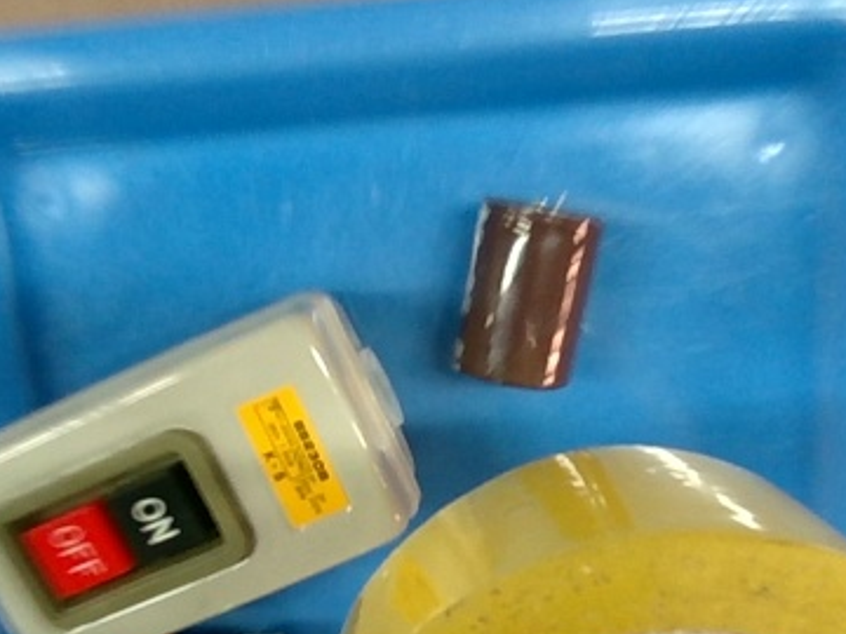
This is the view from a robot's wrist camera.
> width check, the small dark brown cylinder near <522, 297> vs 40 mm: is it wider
No
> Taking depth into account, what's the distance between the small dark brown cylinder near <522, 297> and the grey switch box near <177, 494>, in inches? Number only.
4
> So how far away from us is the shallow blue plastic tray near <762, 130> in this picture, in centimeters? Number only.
23
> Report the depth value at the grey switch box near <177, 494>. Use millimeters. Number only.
200
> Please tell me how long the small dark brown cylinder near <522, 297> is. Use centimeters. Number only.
4
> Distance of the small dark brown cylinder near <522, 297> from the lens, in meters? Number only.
0.21
